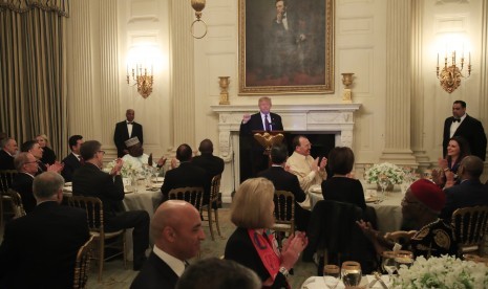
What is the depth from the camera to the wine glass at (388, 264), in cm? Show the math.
Edge pixels: (389, 251), (389, 275)
Actual span across the line of sight: about 12.4 cm
Apparent span = 275 - 251 = 24 px
Focal length: about 490 px
Depth = focal length * actual span / apparent span = 490 * 12.4 / 24 = 253.2 cm
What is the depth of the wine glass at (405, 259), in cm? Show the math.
Edge pixels: (394, 259), (413, 259)
Actual span across the line of sight: about 9.7 cm
Apparent span = 413 - 394 = 19 px
Depth = focal length * actual span / apparent span = 490 * 9.7 / 19 = 250.2 cm
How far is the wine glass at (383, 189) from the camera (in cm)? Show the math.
Edge pixels: (386, 175), (381, 201)
Actual span across the line of sight: about 28.6 cm
Apparent span = sqrt((386 - 381)^2 + (201 - 175)^2) = 26 px
Depth = focal length * actual span / apparent span = 490 * 28.6 / 26 = 539.0 cm
